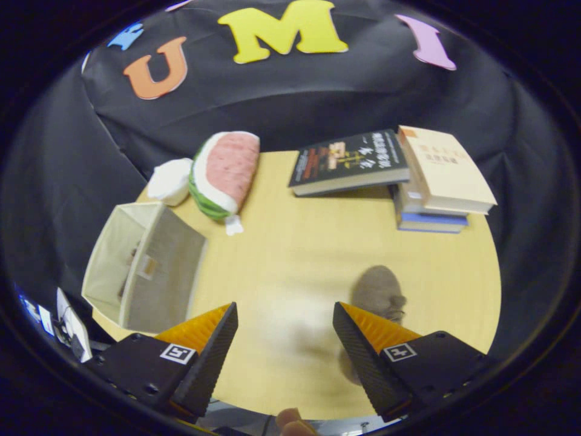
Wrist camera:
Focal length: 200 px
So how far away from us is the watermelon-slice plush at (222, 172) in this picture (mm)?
About 399 millimeters
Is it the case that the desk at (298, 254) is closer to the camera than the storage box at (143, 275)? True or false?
False
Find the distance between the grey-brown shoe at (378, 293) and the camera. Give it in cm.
About 24.2 centimeters
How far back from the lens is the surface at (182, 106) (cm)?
About 54.6 centimeters
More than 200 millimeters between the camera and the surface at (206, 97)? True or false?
True
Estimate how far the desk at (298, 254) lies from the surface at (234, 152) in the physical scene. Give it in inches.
About 12.3 inches
